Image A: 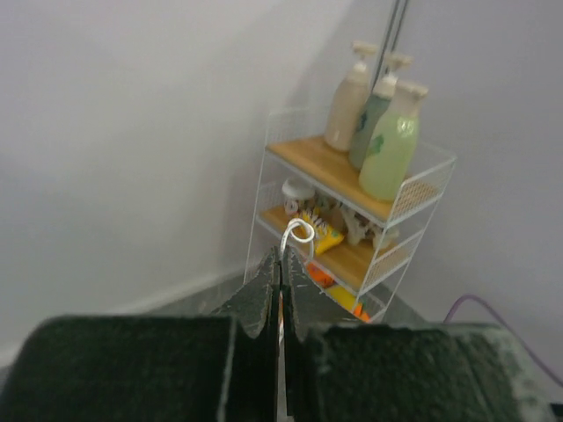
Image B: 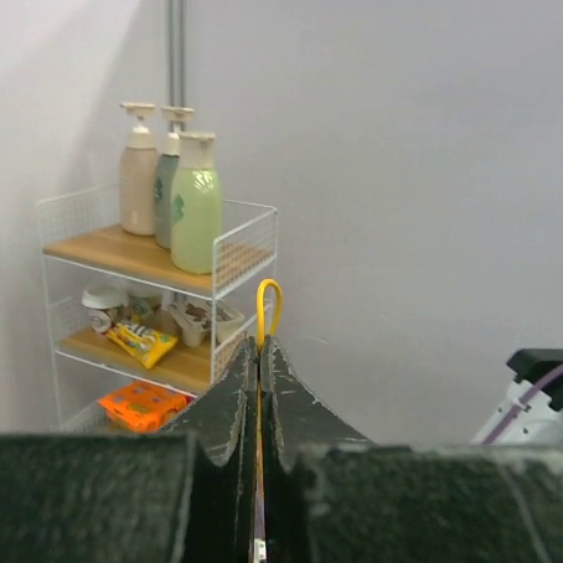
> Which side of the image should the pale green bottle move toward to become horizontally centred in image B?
Right
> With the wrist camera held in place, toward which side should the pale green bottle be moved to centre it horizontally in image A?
Left
